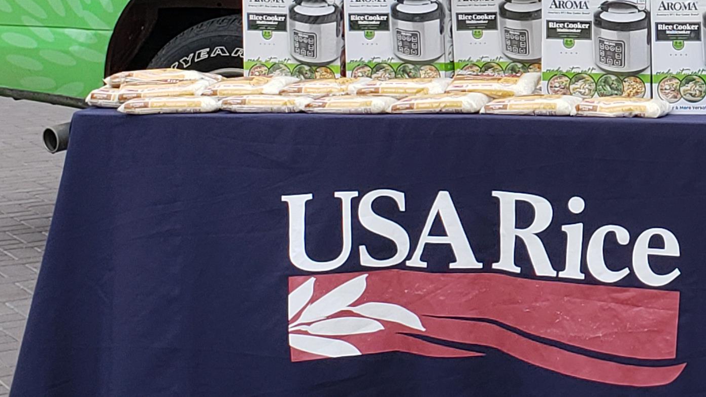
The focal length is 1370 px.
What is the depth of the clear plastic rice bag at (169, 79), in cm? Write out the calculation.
Endpoints: (104, 82), (219, 75)
Physical span ≈ 29.3 cm
Span in pixels = √((219 - 104)² + (82 - 75)²) = 115 px
Distance = focal length × physical span / span in pixels = 1370 × 29.3 / 115 = 349.1 cm
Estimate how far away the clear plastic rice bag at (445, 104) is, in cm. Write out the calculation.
Endpoints: (393, 103), (487, 102)
Physical span ≈ 21.2 cm
Span in pixels = √((487 - 393)² + (103 - 102)²) = 94 px
Distance = focal length × physical span / span in pixels = 1370 × 21.2 / 94 = 309.0 cm
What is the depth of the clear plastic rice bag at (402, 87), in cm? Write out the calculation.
Endpoints: (356, 90), (446, 87)
Physical span ≈ 21.4 cm
Span in pixels = √((446 - 356)² + (90 - 87)²) = 90 px
Distance = focal length × physical span / span in pixels = 1370 × 21.4 / 90 = 325.8 cm
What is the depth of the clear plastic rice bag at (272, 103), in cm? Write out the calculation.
Endpoints: (220, 102), (311, 100)
Physical span ≈ 20.9 cm
Span in pixels = √((311 - 220)² + (102 - 100)²) = 91 px
Distance = focal length × physical span / span in pixels = 1370 × 20.9 / 91 = 314.6 cm
